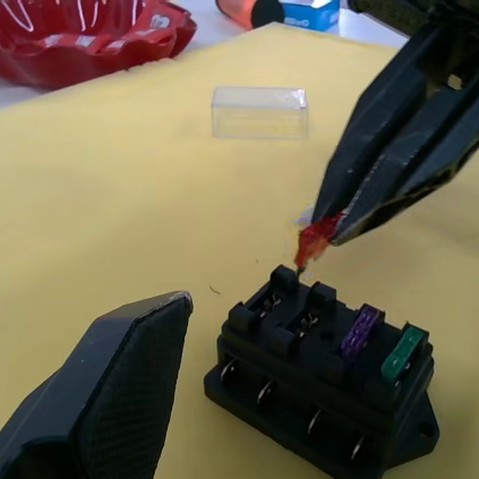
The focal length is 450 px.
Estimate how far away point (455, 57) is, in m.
0.14
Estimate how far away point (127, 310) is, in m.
0.08
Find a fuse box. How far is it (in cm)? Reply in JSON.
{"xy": [324, 385], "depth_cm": 13.0}
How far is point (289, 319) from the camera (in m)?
0.14
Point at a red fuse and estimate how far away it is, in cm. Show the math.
Position in the image: (313, 241)
Edge pixels: (294, 258), (341, 212)
Span in pixels = √((341 − 294)² + (258 − 212)²) = 66 px
True span ≈ 2.0 cm
Depth = focal length × true span ÷ span in pixels = 450 × 2.0 ÷ 66 = 13.6 cm
